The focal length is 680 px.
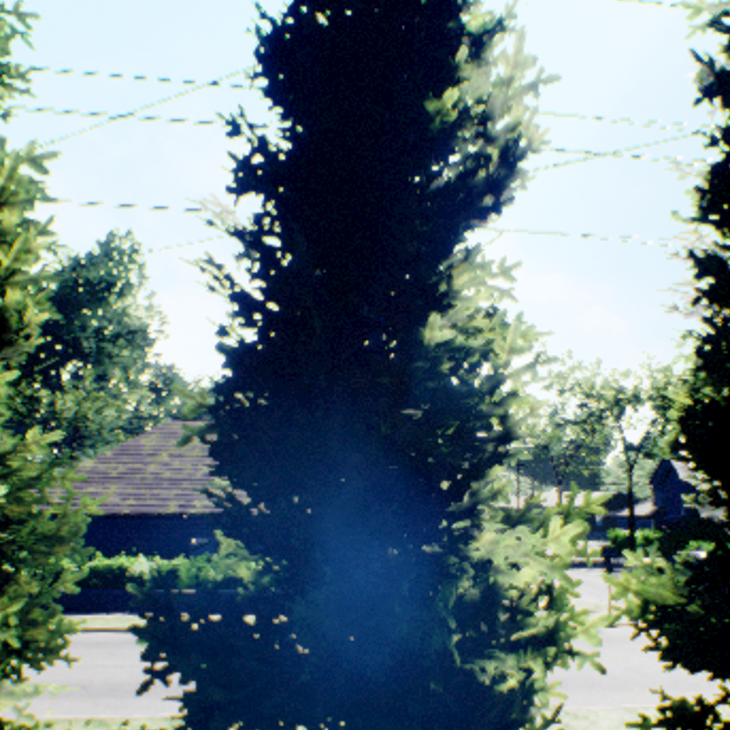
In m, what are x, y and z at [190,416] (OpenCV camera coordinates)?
(-1.96, 0.62, 7.91)

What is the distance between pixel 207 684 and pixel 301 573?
69.6 inches

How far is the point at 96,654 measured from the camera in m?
16.7

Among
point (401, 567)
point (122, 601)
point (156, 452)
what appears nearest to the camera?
point (401, 567)

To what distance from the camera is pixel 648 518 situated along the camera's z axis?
67135 millimetres

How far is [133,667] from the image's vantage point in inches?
602

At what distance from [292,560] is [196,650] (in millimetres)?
1323

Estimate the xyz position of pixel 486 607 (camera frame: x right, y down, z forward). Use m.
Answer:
(1.17, 2.34, 6.23)

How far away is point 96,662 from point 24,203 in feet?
39.7

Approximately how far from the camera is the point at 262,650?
20.3 feet

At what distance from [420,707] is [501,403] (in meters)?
2.96

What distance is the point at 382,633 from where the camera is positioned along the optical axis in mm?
5712

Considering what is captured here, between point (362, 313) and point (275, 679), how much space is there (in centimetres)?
424

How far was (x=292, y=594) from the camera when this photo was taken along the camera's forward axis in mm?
8066

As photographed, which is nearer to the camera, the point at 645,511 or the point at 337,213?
the point at 337,213

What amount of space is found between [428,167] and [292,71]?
6.29ft

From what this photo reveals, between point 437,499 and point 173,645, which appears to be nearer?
point 173,645

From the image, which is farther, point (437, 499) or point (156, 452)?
point (156, 452)

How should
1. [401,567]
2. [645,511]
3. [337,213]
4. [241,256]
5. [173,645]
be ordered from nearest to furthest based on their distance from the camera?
[173,645] → [401,567] → [337,213] → [241,256] → [645,511]

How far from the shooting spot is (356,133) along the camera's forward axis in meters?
7.18

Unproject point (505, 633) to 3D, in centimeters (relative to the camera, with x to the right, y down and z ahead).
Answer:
(144, 274, 655)

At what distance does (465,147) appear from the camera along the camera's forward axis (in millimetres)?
7949

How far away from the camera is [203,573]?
78.5 feet
